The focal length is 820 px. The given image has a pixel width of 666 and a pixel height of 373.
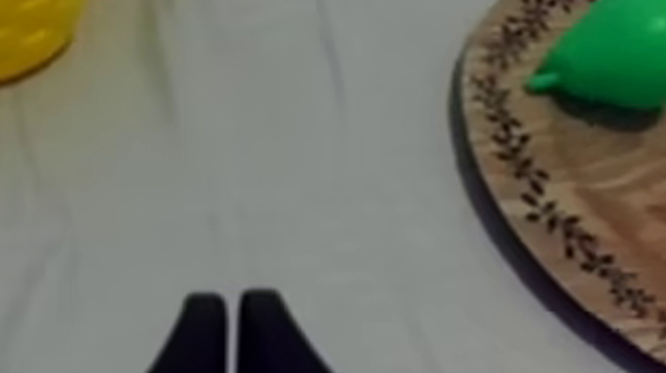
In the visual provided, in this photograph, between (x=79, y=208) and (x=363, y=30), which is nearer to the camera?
(x=79, y=208)

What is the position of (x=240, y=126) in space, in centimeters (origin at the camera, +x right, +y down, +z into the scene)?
(-4.6, -3.0, 40.9)

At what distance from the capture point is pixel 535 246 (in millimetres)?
357

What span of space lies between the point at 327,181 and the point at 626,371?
0.164 metres

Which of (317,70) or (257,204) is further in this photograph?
(317,70)

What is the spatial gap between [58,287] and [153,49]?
0.162 m

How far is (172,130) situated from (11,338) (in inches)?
5.39

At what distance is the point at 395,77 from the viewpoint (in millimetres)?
444

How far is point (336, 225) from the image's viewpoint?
37.1 centimetres

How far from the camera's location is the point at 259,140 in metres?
0.404

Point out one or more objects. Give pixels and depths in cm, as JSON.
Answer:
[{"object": "pear", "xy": [622, 47], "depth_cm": 40.4}]

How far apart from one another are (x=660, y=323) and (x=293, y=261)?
0.542 feet

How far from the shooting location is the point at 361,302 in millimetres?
345

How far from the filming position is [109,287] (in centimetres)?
33.9

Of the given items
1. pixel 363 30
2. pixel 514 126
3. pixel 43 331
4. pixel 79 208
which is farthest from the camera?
pixel 363 30

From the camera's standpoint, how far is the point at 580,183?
0.394 metres

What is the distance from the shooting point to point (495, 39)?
0.454m

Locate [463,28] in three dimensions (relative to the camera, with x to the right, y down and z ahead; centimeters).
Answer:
(7.8, -9.3, 47.7)
